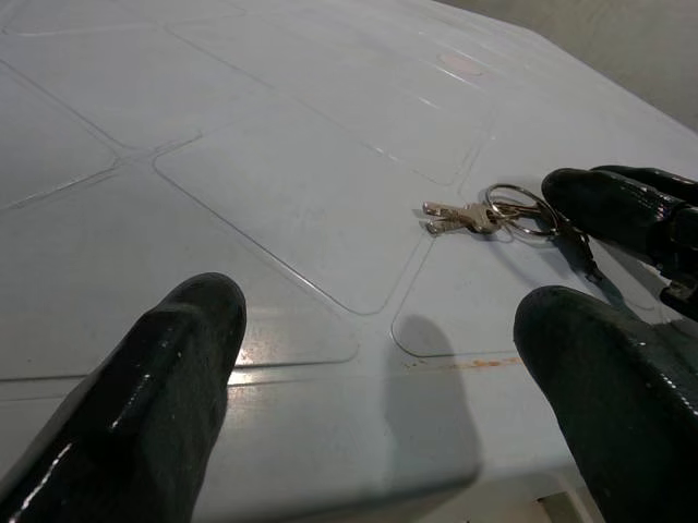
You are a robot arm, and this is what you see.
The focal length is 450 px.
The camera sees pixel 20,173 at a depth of 0.14 m.
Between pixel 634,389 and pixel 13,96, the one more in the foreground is pixel 634,389.
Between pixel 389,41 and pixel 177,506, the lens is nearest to pixel 177,506.
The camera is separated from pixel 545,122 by 0.38 m.
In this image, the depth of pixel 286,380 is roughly 0.11 m.
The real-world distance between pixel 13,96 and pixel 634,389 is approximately 0.22 m.
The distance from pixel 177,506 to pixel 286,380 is 0.04 m.
